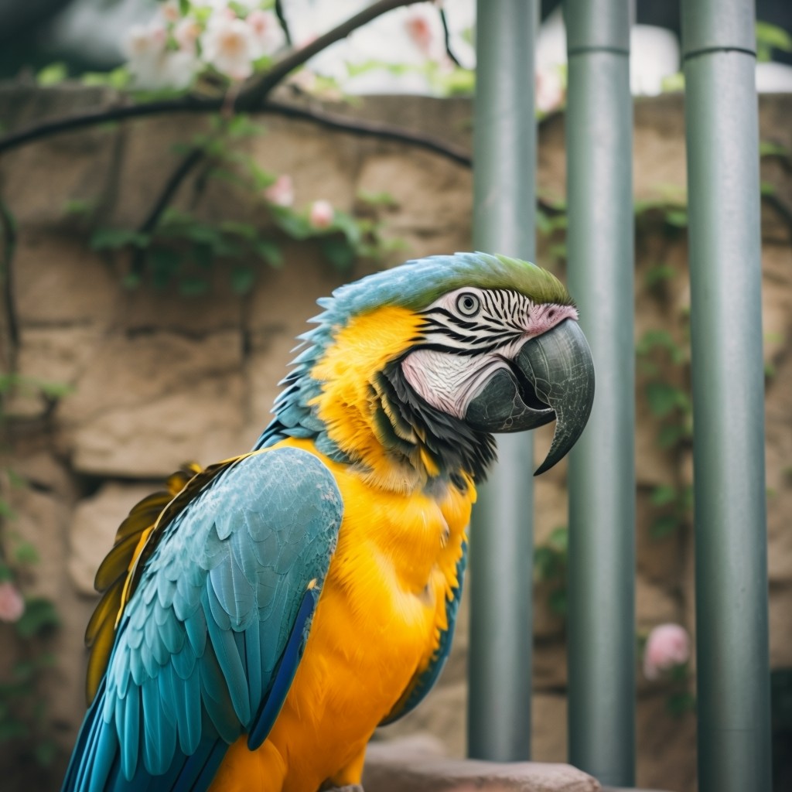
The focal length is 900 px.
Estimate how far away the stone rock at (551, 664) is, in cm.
264.8
